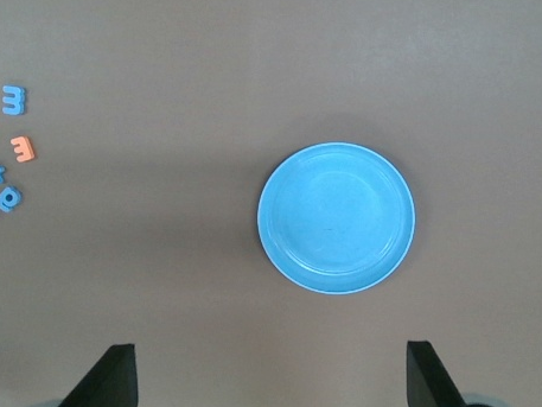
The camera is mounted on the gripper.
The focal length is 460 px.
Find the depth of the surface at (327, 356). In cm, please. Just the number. 64.6
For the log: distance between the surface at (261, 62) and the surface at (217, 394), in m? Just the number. 0.472
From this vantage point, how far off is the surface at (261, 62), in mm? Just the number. 565
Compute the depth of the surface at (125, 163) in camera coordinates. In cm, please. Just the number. 61.7
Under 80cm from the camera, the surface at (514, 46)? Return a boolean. true
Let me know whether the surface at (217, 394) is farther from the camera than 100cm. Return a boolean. false
